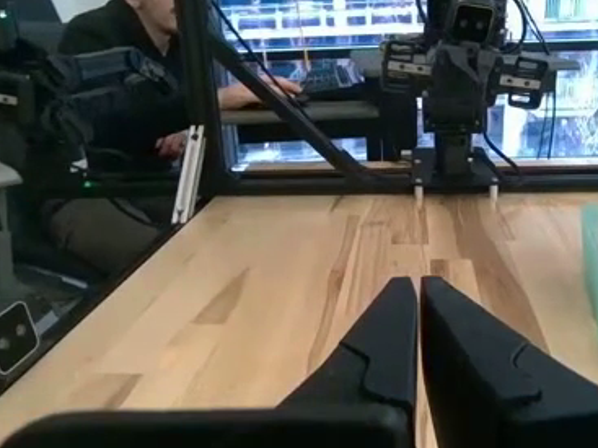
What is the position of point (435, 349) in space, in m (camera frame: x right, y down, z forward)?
(0.023, 0.021, 0.086)

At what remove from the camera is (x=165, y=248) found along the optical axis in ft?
1.93

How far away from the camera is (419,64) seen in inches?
21.90

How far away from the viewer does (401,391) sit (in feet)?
0.20

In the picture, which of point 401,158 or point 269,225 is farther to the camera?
point 401,158

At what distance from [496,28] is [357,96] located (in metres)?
0.52

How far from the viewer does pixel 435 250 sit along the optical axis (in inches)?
21.41

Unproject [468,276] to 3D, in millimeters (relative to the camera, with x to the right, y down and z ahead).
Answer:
(162, 50, 489)

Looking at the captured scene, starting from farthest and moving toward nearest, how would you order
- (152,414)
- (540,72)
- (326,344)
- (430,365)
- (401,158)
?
(401,158)
(540,72)
(326,344)
(430,365)
(152,414)

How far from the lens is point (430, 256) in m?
0.53

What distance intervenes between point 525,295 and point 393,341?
1.391 feet

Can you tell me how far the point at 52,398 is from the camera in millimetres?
376

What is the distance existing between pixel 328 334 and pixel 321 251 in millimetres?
148

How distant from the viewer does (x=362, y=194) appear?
0.71 meters

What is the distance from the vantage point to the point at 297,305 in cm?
46.1

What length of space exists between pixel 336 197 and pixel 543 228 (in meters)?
0.27

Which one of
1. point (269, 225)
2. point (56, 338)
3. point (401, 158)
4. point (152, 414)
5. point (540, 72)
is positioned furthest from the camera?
point (401, 158)

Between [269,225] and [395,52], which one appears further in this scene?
[269,225]

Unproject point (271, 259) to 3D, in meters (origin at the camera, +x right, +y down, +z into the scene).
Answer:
(-0.025, 0.036, 0.547)

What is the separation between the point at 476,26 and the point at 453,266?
0.26 m

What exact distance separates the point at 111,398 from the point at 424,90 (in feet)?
1.35

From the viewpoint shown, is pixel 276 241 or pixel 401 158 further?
pixel 401 158

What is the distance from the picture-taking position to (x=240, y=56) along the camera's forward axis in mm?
732
